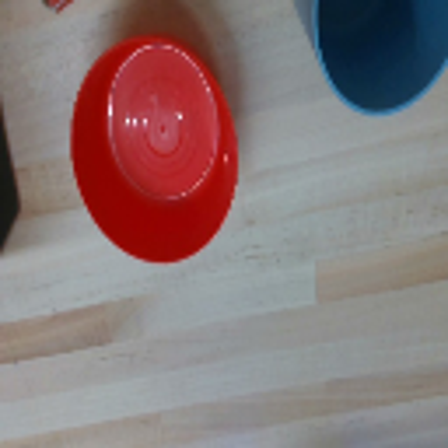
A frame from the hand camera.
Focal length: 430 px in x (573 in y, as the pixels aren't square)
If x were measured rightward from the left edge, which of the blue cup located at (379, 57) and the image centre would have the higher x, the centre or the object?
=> The object.
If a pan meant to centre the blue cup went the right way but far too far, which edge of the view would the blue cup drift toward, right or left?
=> Left.
